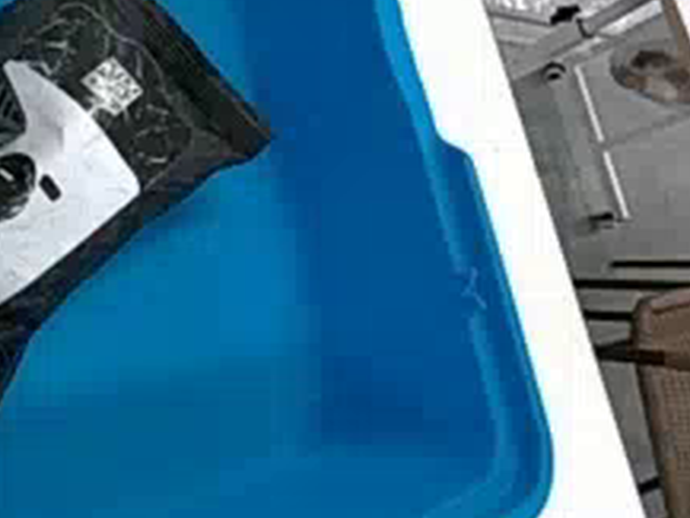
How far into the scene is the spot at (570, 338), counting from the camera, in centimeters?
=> 39.1 cm.
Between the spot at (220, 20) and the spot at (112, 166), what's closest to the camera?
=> The spot at (112, 166).
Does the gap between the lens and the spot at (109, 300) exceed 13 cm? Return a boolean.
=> True
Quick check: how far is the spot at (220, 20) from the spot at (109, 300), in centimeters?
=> 13.0 cm.
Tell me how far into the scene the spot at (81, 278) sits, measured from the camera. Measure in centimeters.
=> 18.0 cm.
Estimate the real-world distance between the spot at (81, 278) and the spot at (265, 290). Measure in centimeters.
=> 9.1 cm.
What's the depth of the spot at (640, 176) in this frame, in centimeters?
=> 231.7 cm.
